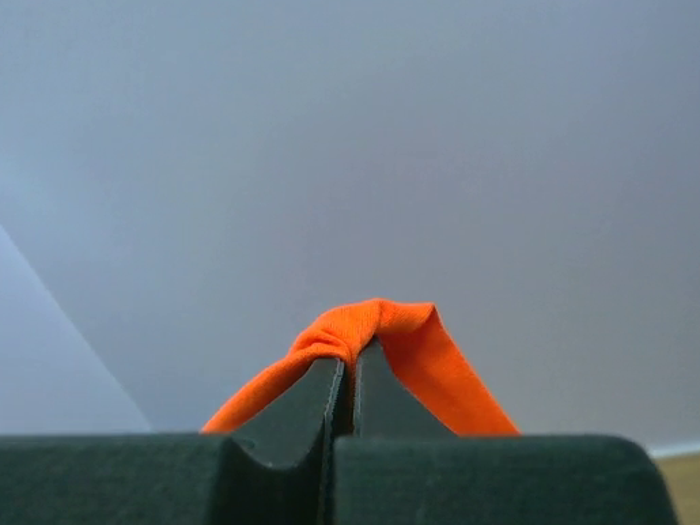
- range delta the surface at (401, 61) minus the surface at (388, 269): -14.5 cm
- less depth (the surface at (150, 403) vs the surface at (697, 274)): the surface at (697, 274)
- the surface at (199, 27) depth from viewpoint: 73.0 cm
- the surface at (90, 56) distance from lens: 79.6 cm
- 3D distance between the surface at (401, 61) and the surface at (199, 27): 28.0 cm
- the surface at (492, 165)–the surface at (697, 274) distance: 31.7 cm
